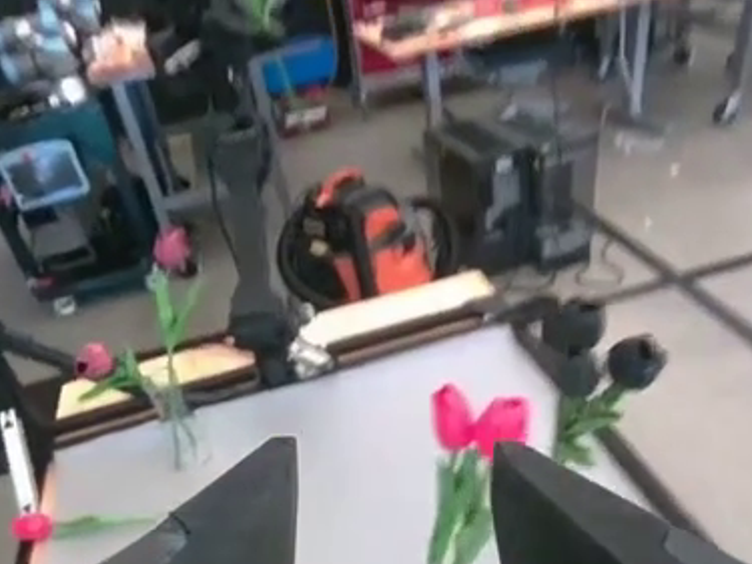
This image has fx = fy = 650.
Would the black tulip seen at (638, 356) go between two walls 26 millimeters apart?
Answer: No.
